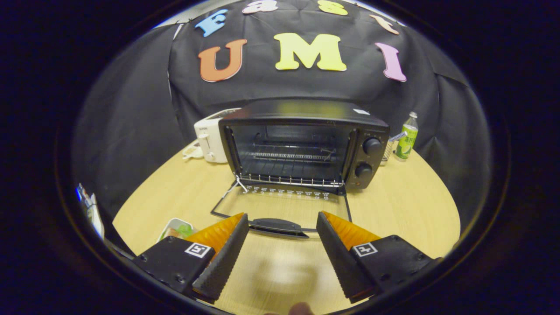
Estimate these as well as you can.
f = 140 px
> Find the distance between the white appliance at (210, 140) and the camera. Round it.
Close to 36 centimetres.
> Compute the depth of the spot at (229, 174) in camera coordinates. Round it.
It's 41 centimetres away.
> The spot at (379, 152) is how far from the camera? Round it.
It's about 23 centimetres away.
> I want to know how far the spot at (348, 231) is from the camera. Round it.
It's roughly 10 centimetres from the lens.
